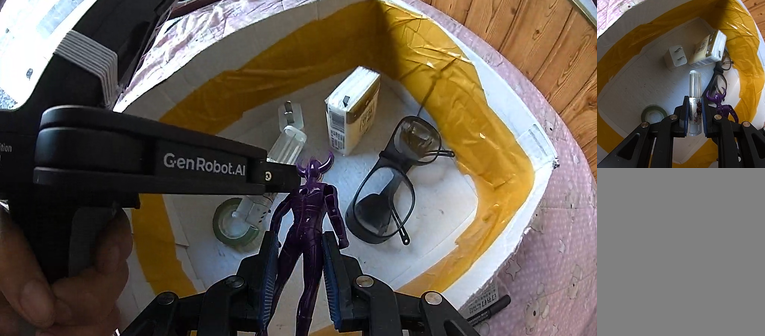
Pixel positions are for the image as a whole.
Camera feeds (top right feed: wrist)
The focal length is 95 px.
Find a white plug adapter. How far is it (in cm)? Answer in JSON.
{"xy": [675, 58], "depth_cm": 13.3}
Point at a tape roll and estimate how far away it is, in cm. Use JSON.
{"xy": [653, 112], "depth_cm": 14.0}
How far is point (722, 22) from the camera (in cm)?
18.6
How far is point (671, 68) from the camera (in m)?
0.168
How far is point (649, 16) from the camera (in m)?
0.067
